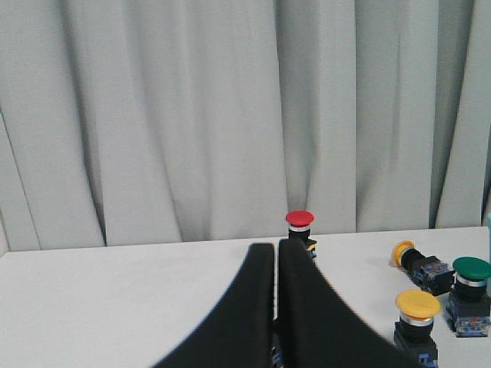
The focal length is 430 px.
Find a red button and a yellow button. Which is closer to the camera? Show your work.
Red button: at (298, 218), depth: about 56.4 cm
Yellow button: at (415, 302), depth: about 37.1 cm
Compare the depths: 37.1 < 56.4
Closer to the camera: yellow button
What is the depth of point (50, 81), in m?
0.58
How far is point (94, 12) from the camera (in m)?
0.56
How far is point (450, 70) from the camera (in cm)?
62.9
